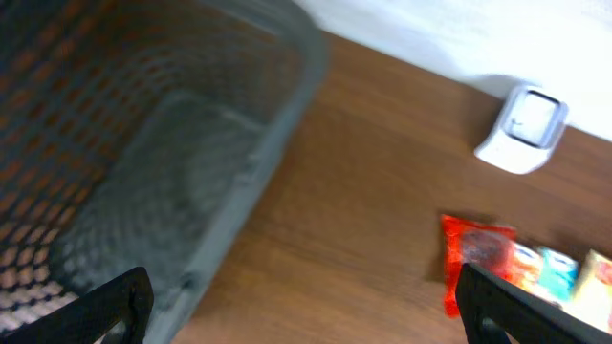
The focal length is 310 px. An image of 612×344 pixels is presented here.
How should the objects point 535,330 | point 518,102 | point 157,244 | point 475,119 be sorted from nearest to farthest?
point 535,330 < point 157,244 < point 518,102 < point 475,119

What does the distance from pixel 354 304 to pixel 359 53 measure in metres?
0.465

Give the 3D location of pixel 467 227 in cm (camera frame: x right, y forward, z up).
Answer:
(27.1, 52.5, -9.3)

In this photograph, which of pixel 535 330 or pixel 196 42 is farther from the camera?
pixel 196 42

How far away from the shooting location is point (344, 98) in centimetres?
58.9

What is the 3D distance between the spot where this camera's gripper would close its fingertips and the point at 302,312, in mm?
429

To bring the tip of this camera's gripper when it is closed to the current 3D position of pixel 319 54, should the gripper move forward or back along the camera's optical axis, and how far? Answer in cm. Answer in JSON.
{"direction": "forward", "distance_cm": 18.5}

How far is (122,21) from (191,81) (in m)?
0.134

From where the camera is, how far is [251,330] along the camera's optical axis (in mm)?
472

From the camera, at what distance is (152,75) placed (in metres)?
0.483

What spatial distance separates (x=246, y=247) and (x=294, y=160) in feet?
0.557

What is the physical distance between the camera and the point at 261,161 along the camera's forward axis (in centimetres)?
25.3

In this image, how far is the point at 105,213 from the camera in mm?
479

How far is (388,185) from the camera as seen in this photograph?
1.793 ft

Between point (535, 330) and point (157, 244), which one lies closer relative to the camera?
point (535, 330)

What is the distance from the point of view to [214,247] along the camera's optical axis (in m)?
0.238

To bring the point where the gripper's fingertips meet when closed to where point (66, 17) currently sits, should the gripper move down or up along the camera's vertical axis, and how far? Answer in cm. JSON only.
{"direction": "up", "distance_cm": 20.2}

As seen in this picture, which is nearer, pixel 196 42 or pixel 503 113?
pixel 196 42

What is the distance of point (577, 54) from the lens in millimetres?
469

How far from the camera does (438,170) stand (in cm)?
55.9

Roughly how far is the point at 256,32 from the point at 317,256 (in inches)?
13.54

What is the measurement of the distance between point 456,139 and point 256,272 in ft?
1.414

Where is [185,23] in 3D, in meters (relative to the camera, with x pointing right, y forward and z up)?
(-0.147, 0.374, 0.182)

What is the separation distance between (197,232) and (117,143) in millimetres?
188

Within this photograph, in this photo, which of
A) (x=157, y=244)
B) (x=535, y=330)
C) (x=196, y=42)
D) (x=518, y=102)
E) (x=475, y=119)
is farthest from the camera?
(x=475, y=119)

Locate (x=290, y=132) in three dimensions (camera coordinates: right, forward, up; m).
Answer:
(-0.015, 0.264, 0.034)

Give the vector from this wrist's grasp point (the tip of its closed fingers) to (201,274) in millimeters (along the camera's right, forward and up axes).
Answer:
(-79, 137, -43)
